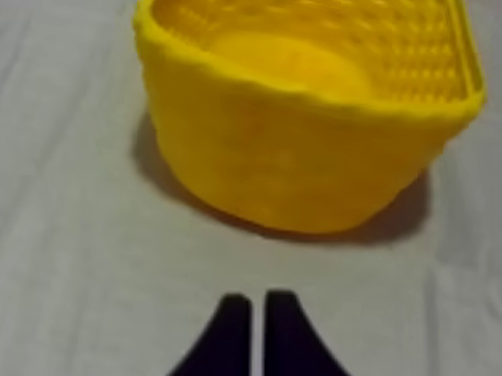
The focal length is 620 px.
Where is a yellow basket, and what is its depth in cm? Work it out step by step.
Pixel: (262, 125)
Edges: (136, 18), (463, 127)
Apparent size = sqrt((463 - 136)**2 + (127 - 18)**2) = 345 px
True size ~ 16.4 cm
Distance = focal length * true size / apparent size = 620 * 16.4 / 345 = 29.5 cm
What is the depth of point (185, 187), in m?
0.339
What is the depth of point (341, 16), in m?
0.455
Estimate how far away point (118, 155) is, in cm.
35.8
